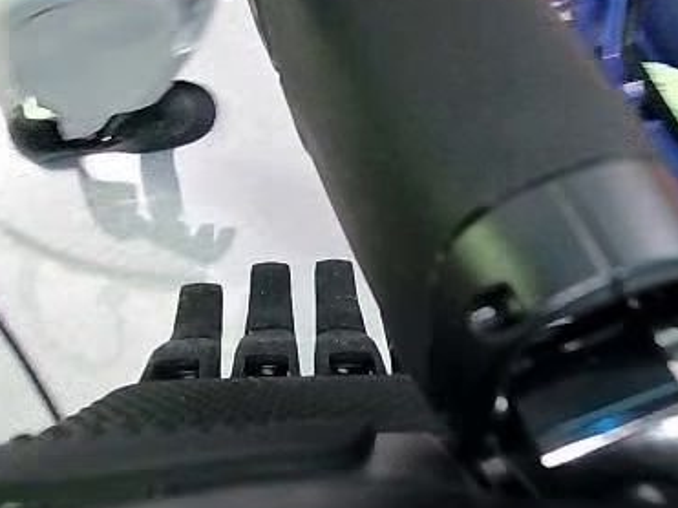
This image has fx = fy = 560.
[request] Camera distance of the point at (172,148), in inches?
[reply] I'd say 19.5 in.
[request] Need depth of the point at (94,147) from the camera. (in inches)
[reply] Close to 18.4 in.
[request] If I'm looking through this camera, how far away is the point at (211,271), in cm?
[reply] The camera is 52.8 cm from the point at (211,271).
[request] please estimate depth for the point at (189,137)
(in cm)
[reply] Close to 49.8 cm.
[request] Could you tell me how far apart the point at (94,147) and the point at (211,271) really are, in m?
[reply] My estimate is 0.152 m.
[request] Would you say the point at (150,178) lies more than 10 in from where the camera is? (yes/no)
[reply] Yes.
